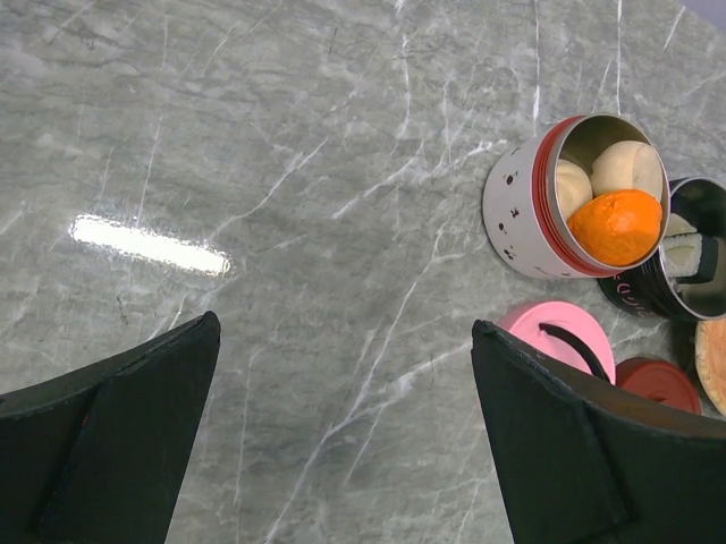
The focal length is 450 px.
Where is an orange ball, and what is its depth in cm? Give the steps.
Location: (616, 227)
Edges: (590, 254), (648, 195)
Apparent span = sqrt((648 - 590)**2 + (254 - 195)**2) = 83 px
Real span ~ 5.1 cm
Distance from the camera = focal length * real span / apparent span = 450 * 5.1 / 83 = 27.7 cm
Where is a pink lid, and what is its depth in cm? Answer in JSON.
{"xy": [523, 322], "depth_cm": 34.3}
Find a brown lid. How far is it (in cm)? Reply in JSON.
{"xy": [709, 379], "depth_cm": 39.1}
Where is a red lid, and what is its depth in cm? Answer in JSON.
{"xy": [656, 380], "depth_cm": 39.3}
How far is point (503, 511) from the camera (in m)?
0.35
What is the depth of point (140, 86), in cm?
27.6
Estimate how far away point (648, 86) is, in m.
0.44
